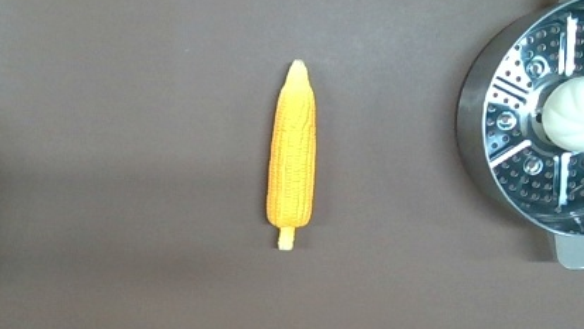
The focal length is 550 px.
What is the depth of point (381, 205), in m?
0.628
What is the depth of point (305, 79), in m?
0.578
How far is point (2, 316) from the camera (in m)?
0.689
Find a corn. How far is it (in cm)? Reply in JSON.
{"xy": [291, 165], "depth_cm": 57.9}
